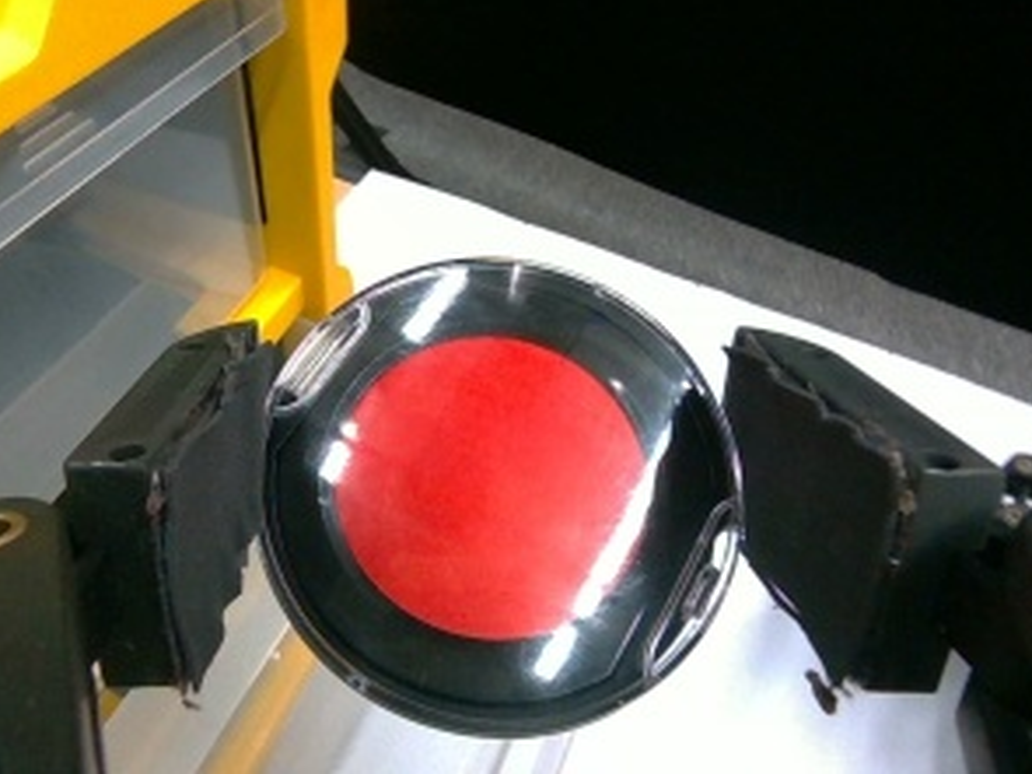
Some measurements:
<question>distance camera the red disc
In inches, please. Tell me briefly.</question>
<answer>Looks like 3.4 in.</answer>
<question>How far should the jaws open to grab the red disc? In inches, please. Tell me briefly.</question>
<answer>roughly 1.3 in</answer>
